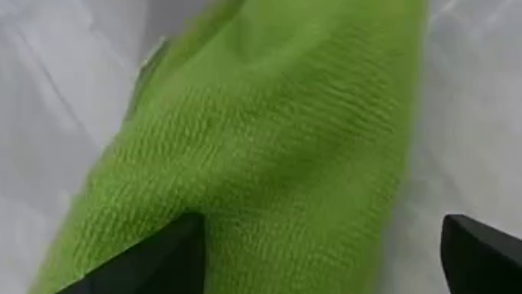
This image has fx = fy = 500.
Operator: How much must you move, and which ways, to put your fingers on the towel at (282, 138)? [millimeters]
Robot: left: 11, up: 19, forward: 17
